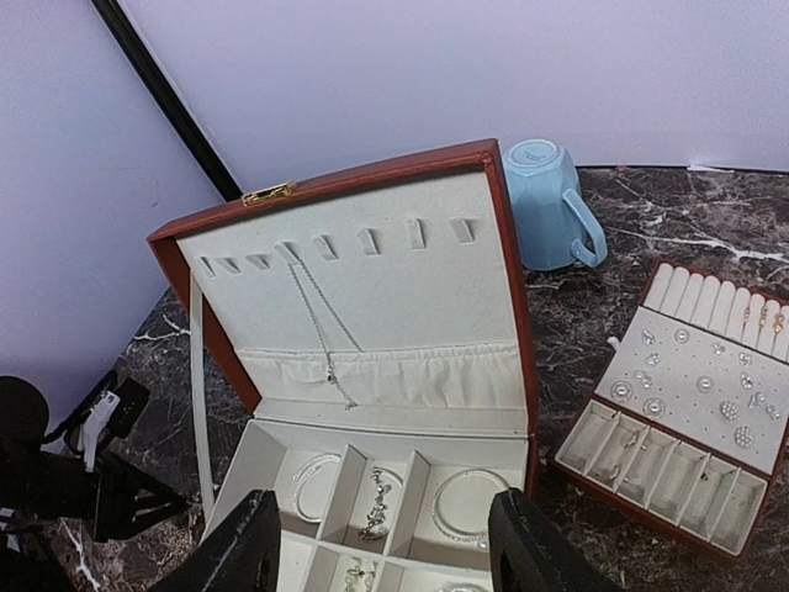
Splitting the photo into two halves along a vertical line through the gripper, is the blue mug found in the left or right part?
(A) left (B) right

(B) right

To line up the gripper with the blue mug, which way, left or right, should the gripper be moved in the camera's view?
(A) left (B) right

(B) right

